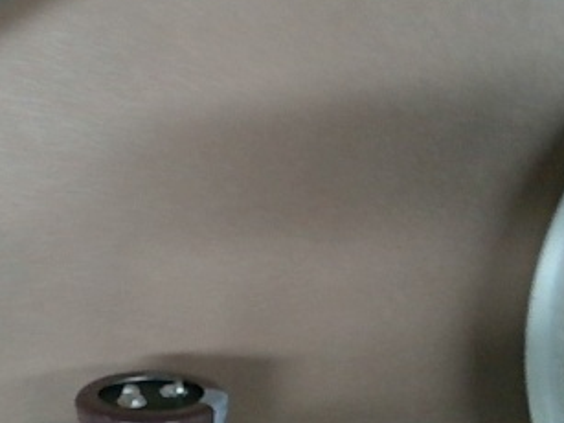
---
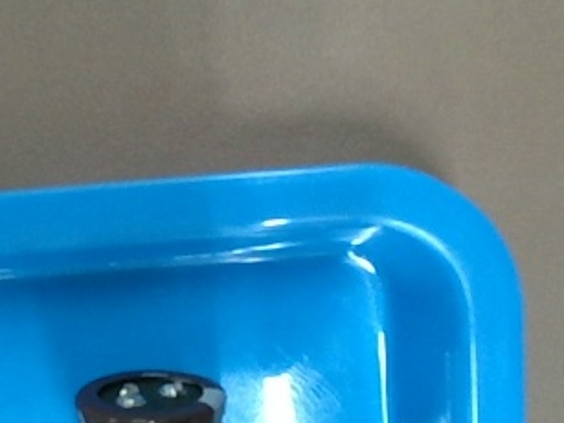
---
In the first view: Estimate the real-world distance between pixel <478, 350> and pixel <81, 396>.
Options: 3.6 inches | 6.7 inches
3.6 inches

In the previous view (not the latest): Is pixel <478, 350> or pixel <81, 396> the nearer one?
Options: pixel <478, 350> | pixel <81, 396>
pixel <81, 396>

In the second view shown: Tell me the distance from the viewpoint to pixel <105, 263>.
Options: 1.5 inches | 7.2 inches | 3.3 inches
7.2 inches

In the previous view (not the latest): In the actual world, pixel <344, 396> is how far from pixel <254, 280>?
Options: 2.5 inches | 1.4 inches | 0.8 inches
1.4 inches

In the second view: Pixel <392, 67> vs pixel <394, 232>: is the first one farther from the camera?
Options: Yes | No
Yes

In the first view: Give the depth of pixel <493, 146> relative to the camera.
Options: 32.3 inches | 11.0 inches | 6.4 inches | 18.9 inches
6.4 inches

